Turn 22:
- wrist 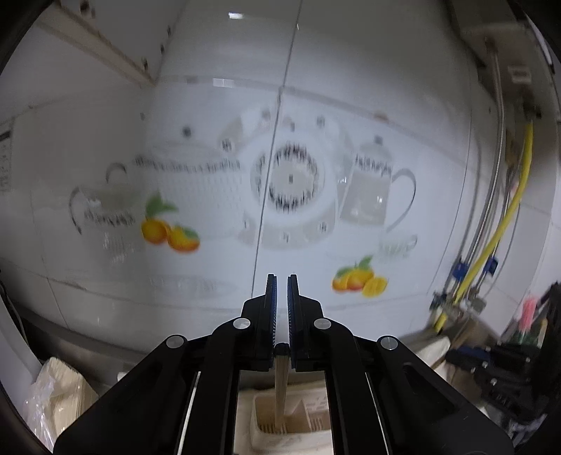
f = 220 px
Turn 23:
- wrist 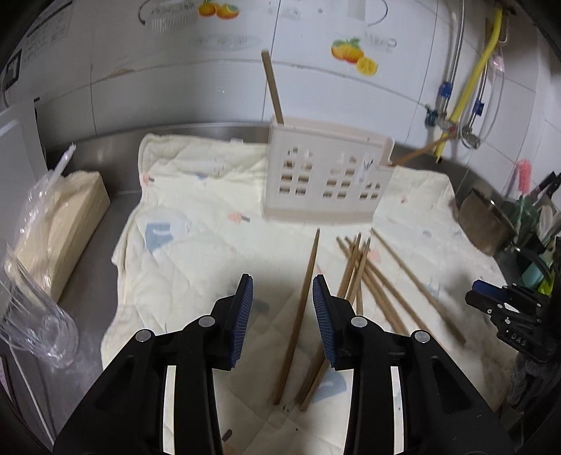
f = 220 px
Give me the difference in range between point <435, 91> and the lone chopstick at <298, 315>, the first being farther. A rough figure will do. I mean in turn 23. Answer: 0.12 metres
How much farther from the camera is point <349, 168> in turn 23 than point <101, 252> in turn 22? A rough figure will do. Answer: 0.09 metres
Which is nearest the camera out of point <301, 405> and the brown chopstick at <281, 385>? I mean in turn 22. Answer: the brown chopstick at <281, 385>
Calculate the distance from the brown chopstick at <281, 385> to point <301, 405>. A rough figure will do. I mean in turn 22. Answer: 0.20 metres
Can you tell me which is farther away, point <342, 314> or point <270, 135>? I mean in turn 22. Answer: point <342, 314>
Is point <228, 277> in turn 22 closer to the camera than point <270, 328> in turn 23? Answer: no
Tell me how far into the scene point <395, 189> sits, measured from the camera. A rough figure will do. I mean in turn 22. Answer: 0.24 metres
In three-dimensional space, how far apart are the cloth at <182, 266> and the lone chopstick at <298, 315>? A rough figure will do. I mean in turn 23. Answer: 0.14 metres
